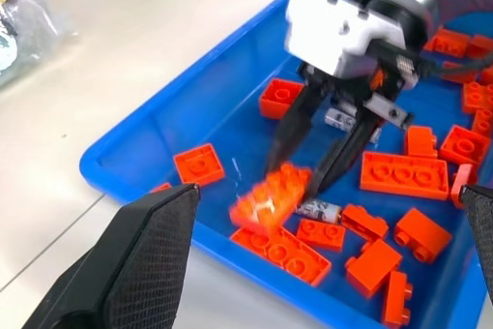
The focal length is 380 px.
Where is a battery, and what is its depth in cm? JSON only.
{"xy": [318, 211], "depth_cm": 25.0}
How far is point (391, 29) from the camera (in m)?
0.188
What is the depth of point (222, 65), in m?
0.293
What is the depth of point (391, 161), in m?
0.271
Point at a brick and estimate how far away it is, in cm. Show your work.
Pixel: (269, 196)
Endpoints: (244, 227), (303, 168)
Span in the image = √((303 − 244)² + (227 − 168)²) = 83 px
Real span ≈ 5.4 cm
Depth = focal length × real span / span in the image = 380 × 5.4 / 83 = 24.7 cm
